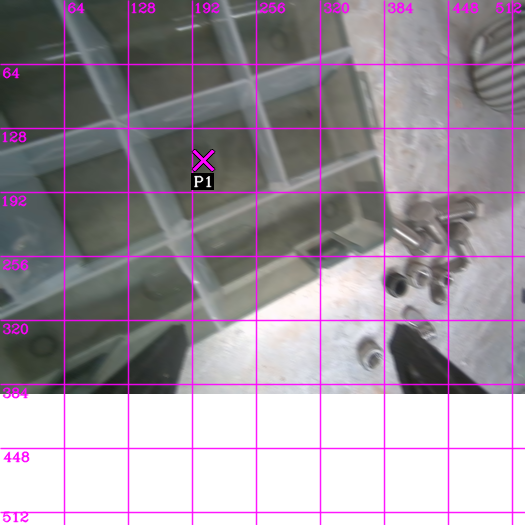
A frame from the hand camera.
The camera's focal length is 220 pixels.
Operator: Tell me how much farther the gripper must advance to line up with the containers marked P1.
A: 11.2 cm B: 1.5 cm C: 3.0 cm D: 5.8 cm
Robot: A: 11.2 cm
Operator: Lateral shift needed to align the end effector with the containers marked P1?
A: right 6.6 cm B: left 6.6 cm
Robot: B: left 6.6 cm
